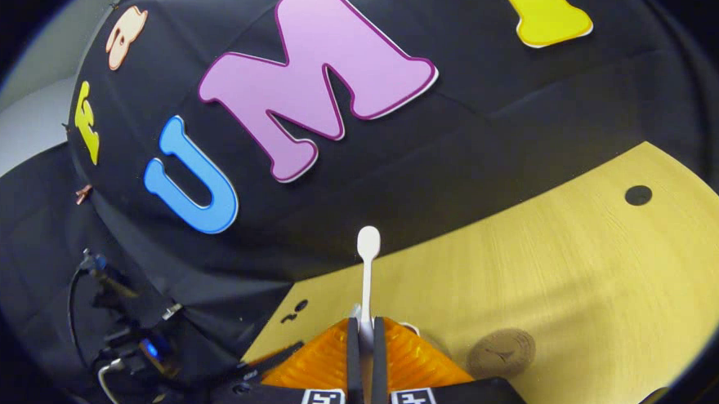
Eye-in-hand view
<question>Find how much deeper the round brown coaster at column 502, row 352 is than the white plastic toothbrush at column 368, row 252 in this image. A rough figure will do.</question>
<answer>7 cm</answer>
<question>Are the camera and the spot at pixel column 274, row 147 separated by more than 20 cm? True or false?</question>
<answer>true</answer>
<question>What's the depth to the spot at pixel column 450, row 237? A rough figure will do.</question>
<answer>56 cm</answer>
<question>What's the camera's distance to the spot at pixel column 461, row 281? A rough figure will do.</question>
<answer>42 cm</answer>
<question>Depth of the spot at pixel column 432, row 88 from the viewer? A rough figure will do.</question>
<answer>37 cm</answer>
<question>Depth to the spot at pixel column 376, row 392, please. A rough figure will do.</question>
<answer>7 cm</answer>
